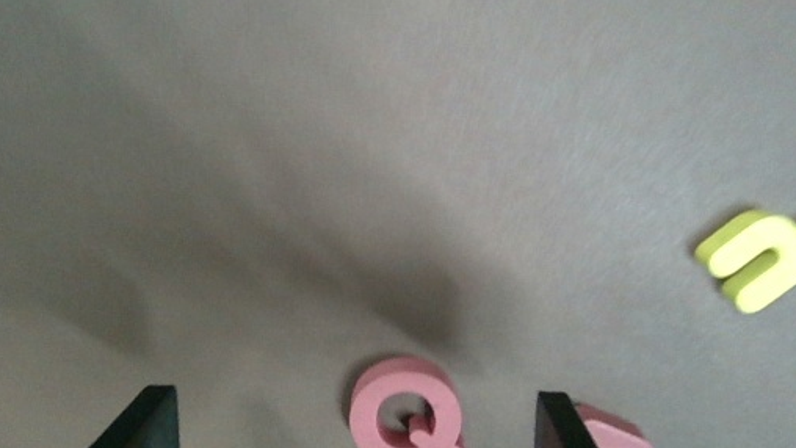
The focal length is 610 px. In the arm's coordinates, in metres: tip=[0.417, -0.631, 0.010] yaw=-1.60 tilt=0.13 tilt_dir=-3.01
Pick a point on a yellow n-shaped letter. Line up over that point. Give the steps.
Yellow n-shaped letter: at (765, 254)
Spot straight below the gripper: (359, 404)
Gap right in the picture ≈ 0.116 m
Gap up in the picture ≈ 0.039 m
Picture right, in the arm's axes = (cos(yaw), sin(yaw)) = (cos(-1.60), sin(-1.60)) = (-0.029, -1.000)
Picture up, in the arm's axes = (-sin(yaw), cos(yaw)) = (1.000, -0.029)
Move = gap right × picture right + gap up × picture up = 0.116 × (-0.029, -1.000) + 0.039 × (1.000, -0.029) = (0.036, -0.117) m
Target = tip + move = (0.417, -0.631) + (0.036, -0.117) = (0.453, -0.748) m
Length of the move = √(0.036² + (-0.117)²) = 0.122 m
Lined up to begin with (within 0.02 m)? 0.122 ≥ 0.02, so no
